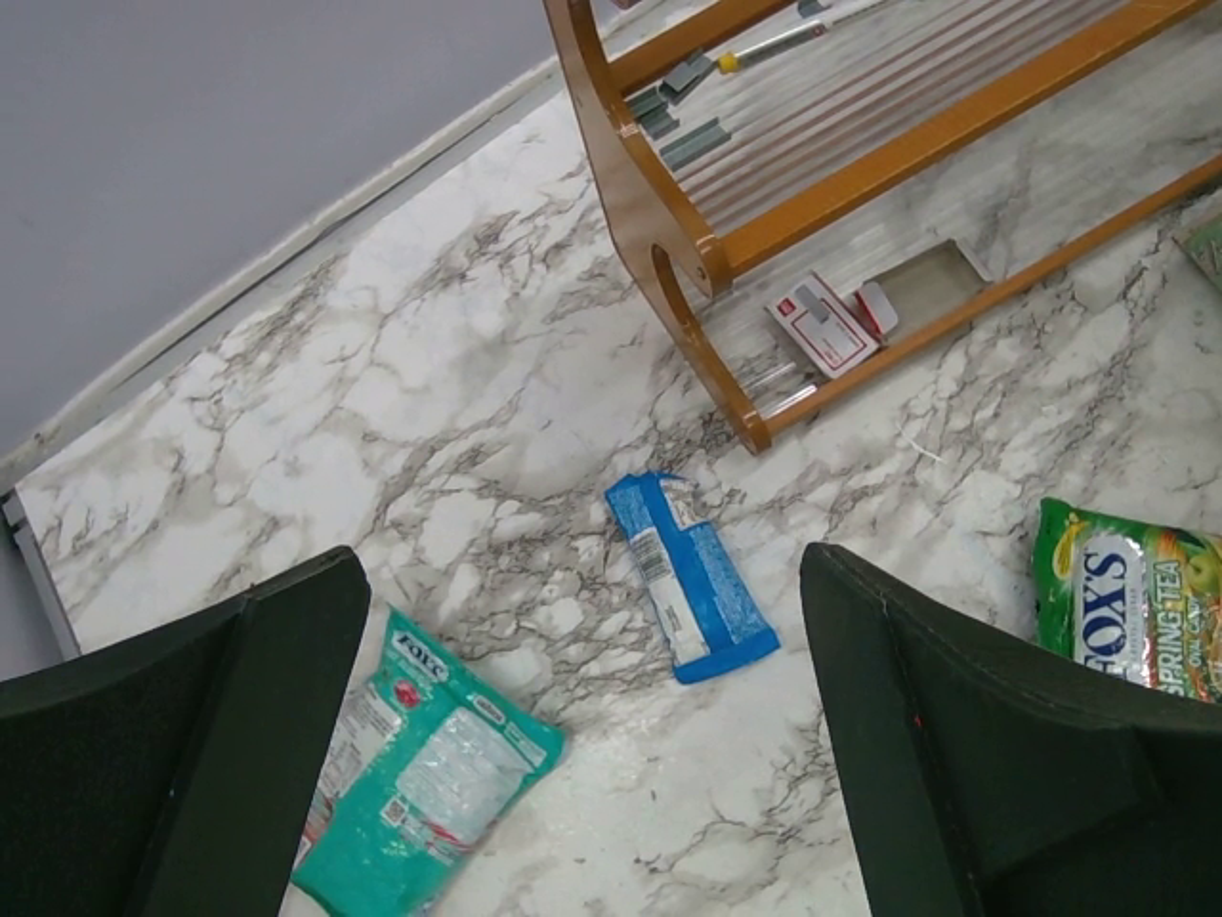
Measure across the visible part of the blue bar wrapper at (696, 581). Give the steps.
Real size ≈ 12.6 cm
Edges: (654, 472), (731, 669)
Apparent size = √((731 − 654)² + (669 − 472)²) = 212 px
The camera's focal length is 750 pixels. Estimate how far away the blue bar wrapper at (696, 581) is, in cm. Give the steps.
Depth = focal length × real size / apparent size = 750 × 12.6 / 212 = 44.6 cm
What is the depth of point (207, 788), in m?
0.09
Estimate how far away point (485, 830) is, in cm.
42.5
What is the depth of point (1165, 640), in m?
0.38
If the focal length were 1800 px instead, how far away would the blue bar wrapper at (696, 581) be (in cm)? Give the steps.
Depth = focal length × real size / apparent size = 1800 × 12.6 / 212 = 107.0 cm
